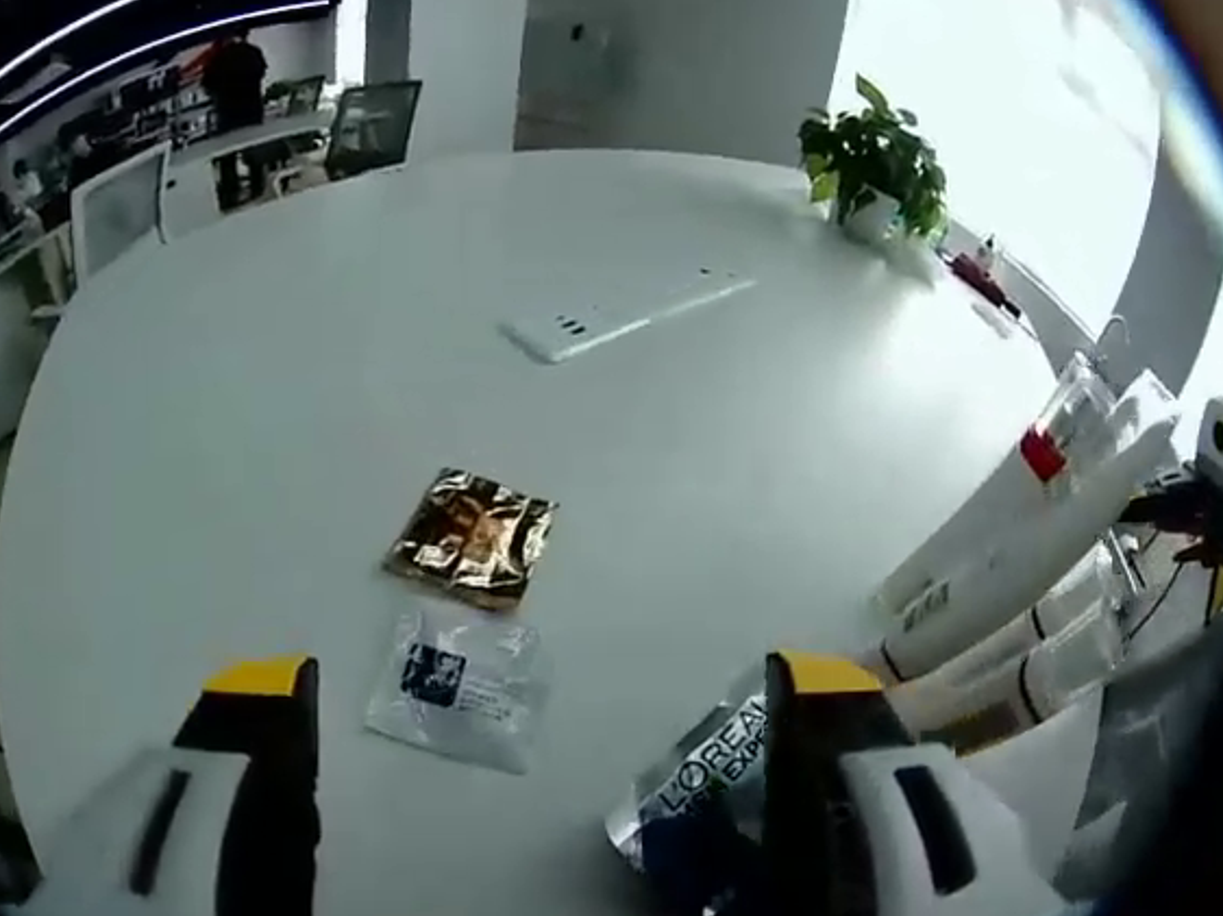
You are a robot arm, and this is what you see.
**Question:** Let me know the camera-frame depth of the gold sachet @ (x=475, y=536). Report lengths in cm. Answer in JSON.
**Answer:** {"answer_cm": 20.2}

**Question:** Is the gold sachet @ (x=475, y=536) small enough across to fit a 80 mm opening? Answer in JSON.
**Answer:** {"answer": true}

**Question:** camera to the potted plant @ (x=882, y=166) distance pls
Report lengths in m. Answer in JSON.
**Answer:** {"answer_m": 0.556}

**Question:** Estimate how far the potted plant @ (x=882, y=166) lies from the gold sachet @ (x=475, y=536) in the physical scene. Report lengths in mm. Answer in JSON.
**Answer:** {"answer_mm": 944}

